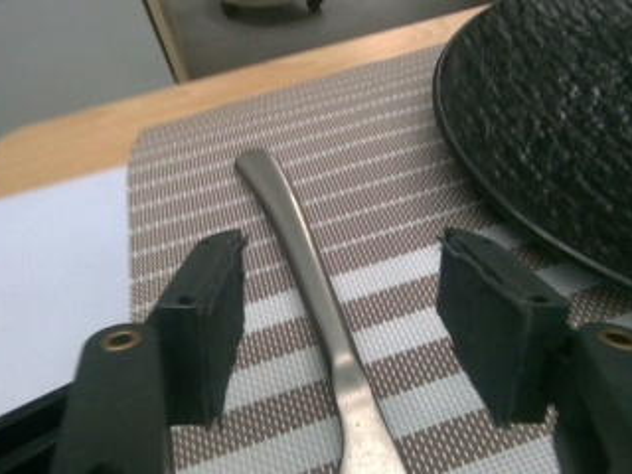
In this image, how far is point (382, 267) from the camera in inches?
5.96

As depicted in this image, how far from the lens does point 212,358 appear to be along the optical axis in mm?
75

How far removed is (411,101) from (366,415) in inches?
5.91

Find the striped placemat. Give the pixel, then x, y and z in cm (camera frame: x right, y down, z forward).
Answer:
(394, 186), at (3.1, -2.0, 17.6)

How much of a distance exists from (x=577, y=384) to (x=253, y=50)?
152.4cm

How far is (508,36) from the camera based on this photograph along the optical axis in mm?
200

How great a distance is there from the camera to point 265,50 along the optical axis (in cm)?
141.4

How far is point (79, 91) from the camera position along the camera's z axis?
112.8 centimetres

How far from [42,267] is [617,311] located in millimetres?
204

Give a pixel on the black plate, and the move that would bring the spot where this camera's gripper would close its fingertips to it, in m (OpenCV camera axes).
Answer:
(601,127), offset (0.103, -0.048, 0.054)

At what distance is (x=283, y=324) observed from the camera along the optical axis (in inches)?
5.53

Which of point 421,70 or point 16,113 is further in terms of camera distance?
point 16,113

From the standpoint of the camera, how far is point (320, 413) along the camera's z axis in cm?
12.2

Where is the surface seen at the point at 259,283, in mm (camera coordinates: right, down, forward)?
(-20, 17, 152)

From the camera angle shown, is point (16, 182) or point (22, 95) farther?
point (22, 95)

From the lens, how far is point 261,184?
17.7 centimetres

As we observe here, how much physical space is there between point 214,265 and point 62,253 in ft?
0.386

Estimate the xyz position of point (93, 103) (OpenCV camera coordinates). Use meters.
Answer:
(-0.621, -0.372, 1.160)

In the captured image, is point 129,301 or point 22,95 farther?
point 22,95
